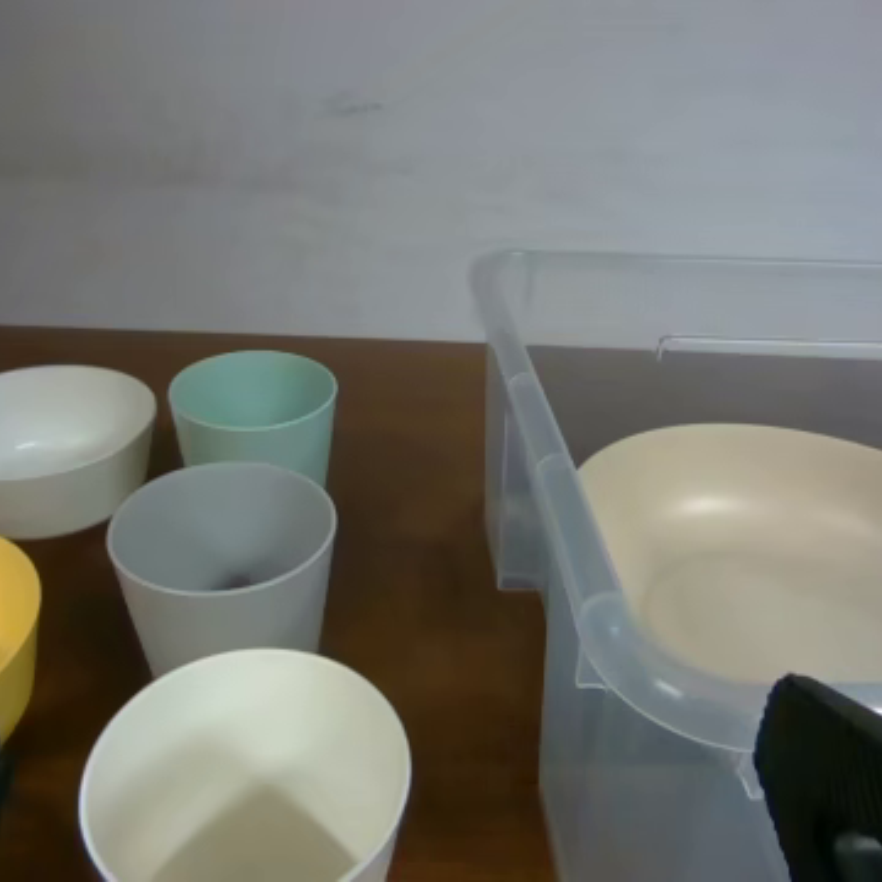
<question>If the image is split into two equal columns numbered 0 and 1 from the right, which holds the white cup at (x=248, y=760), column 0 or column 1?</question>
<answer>column 1</answer>
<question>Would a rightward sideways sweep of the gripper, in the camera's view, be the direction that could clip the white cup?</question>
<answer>no</answer>
